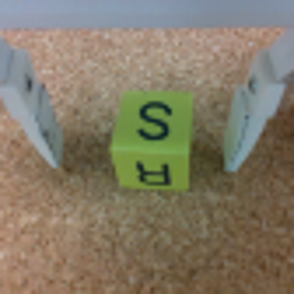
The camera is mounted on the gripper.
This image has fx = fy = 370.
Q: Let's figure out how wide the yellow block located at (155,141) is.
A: 33 millimeters
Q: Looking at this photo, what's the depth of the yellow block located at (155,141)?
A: 156 millimeters
